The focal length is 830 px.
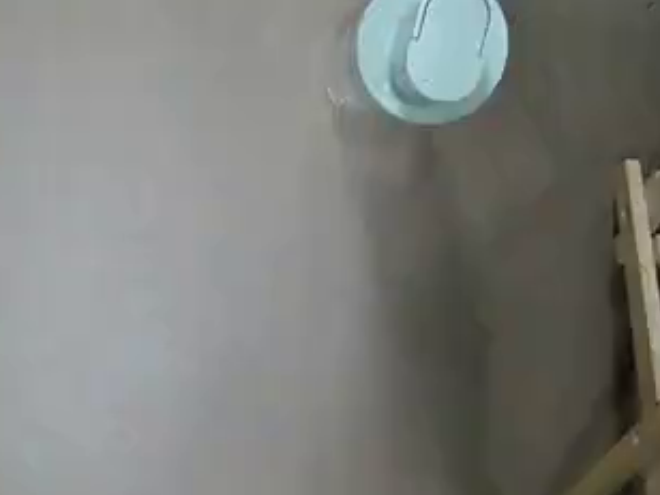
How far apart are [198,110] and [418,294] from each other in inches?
7.82

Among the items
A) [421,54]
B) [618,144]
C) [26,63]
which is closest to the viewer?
[421,54]

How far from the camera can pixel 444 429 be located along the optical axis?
2.005 ft

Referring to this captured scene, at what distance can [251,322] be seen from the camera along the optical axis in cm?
58.8

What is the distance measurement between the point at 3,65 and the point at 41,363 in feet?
0.686

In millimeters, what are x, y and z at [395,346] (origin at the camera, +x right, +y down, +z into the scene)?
(45, 71, 599)

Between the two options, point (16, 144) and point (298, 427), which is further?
point (298, 427)

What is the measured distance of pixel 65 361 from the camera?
581 mm

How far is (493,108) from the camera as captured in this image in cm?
57.9

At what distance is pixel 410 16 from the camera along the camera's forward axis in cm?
32.7

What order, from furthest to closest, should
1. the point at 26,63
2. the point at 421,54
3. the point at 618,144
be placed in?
1. the point at 618,144
2. the point at 26,63
3. the point at 421,54

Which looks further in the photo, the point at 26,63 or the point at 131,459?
the point at 131,459

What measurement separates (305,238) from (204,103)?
0.375 ft

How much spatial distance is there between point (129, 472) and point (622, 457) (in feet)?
1.103

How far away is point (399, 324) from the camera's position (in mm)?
597

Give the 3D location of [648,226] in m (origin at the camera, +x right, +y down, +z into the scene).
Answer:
(0.202, -0.012, 0.562)

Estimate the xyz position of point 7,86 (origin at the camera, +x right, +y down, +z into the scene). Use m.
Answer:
(-0.217, -0.109, 0.549)

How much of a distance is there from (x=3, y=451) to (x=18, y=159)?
0.216 meters

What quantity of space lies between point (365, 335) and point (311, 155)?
0.132 m

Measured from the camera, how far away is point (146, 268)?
57.5cm

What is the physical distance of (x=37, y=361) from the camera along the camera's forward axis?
57.9cm

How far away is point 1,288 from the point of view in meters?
0.569
